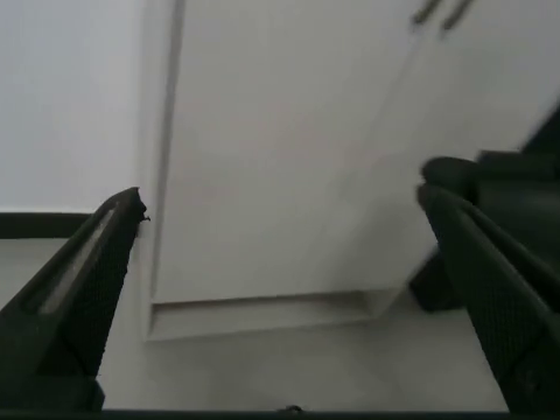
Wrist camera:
Query: In this picture, how far from the camera is pixel (167, 55)? (in cm) Just the number.
Result: 35.9
Query: Depth reading at pixel (78, 68)? (in cm) Just the number.
Result: 61.4
Query: What depth would a depth sensor at the camera report for pixel (214, 64)? (in cm) Just the number.
Result: 38.2
Query: camera to pixel (342, 34) distance pls
(in cm) Just the number.
Result: 40.8
